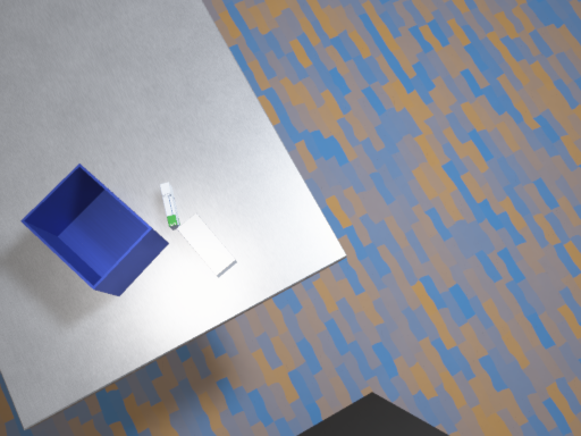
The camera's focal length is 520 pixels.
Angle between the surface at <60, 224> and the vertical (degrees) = 1
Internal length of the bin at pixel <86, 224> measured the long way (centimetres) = 13.4
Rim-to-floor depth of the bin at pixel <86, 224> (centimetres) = 11.0
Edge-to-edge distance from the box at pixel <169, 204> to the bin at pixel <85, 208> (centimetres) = 1.8
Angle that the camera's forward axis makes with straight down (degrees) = 13
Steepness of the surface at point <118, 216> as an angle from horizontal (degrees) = 0
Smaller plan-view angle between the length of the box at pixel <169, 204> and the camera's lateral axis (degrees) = 75
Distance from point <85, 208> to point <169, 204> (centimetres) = 14.0
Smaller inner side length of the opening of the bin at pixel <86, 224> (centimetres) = 10.4
